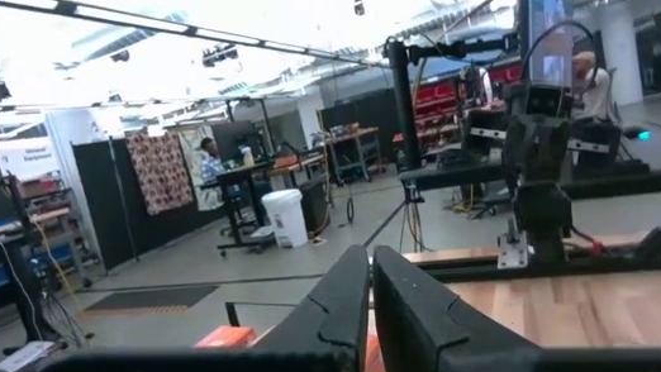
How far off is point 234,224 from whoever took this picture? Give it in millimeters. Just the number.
4893
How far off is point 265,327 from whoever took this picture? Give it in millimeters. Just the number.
2751
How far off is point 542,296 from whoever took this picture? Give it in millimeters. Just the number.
637
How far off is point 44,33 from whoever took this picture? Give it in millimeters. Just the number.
4641
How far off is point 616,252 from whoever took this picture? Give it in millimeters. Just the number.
669
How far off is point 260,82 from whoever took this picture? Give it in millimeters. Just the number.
5919
